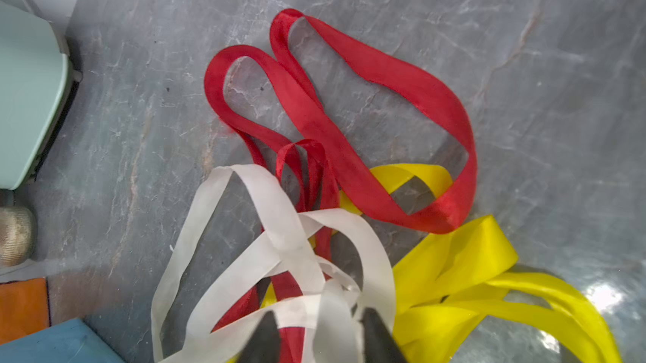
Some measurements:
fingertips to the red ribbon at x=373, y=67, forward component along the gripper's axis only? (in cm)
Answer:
10.1 cm along the approach axis.
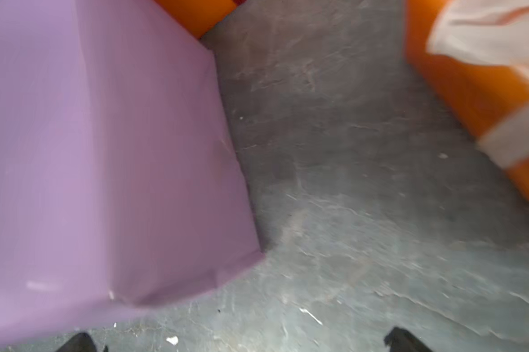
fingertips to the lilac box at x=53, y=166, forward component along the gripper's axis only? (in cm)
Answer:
5.0 cm along the approach axis.
